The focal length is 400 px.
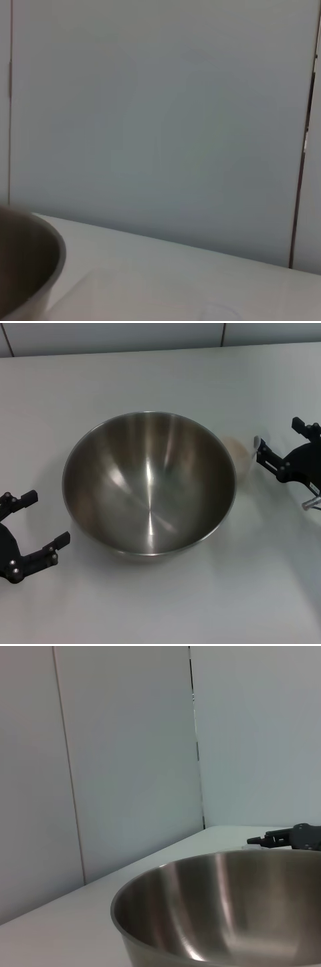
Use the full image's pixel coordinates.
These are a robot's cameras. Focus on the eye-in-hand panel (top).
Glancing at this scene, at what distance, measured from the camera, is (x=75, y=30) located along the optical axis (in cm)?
52.2

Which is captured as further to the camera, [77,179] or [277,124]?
[77,179]

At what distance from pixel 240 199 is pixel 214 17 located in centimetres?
20.4

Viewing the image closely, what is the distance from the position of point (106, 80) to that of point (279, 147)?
22.8 centimetres

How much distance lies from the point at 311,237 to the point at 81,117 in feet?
1.042

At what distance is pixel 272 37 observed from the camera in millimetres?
419

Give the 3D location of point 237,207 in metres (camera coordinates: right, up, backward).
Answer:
(0.088, -0.054, -0.460)

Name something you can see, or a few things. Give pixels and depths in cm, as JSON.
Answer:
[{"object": "faint cup", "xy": [147, 297], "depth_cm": 35.0}]

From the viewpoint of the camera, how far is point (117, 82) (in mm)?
506

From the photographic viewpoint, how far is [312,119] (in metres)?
0.412

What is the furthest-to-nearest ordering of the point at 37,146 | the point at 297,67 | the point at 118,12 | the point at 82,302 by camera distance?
the point at 37,146 > the point at 118,12 > the point at 297,67 > the point at 82,302

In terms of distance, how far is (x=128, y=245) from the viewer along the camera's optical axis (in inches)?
18.54

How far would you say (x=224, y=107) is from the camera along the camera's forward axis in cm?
45.1

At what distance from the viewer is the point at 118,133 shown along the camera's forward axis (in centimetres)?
51.5

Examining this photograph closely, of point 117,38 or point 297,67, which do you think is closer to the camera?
point 297,67

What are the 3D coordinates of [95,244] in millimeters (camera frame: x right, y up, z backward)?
(-73, -96, -469)

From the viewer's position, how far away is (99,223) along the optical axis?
0.545m

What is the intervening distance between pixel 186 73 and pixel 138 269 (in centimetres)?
22.3
